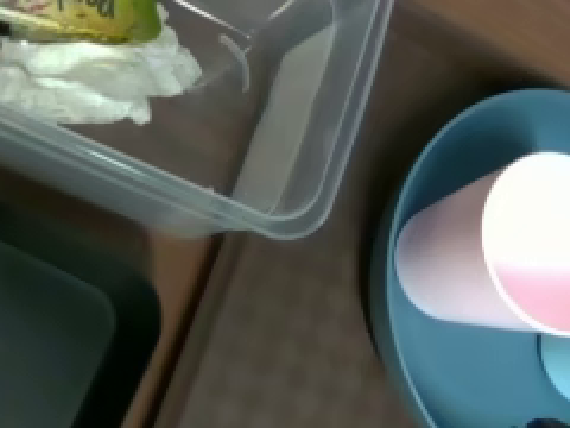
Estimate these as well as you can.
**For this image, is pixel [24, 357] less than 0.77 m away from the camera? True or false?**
true

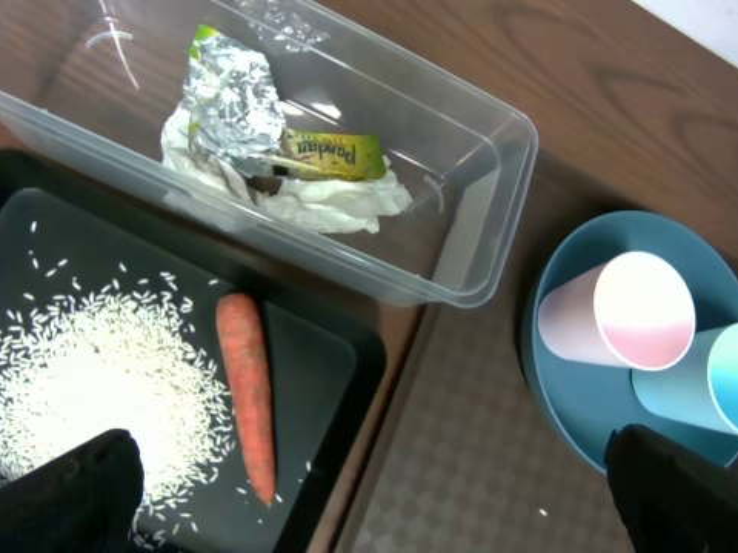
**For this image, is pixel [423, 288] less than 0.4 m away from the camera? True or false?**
true

